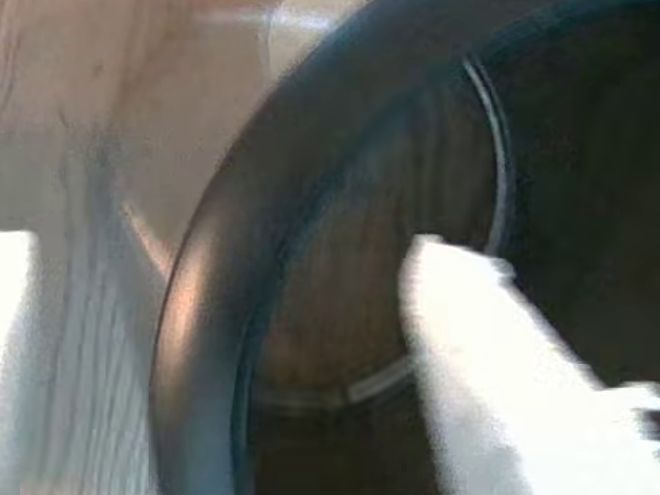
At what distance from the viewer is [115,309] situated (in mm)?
482

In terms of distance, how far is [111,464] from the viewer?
495 millimetres

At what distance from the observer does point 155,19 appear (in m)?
0.469

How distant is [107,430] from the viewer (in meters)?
0.491

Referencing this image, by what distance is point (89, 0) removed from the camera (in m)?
0.457
